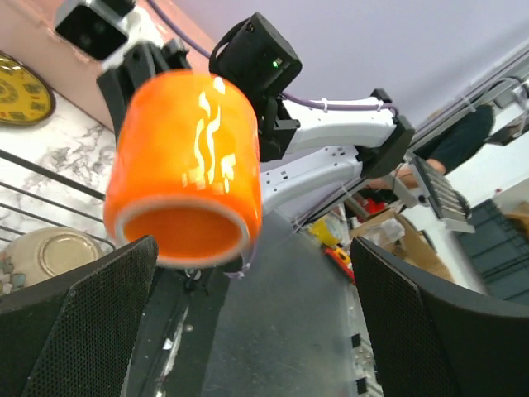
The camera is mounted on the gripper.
To centre the orange mug in the photo, should the orange mug be slid right or left, as seen from the camera? Right
Pushed sideways the short way to the frame's border, which border does the orange mug hit, right or left? Left
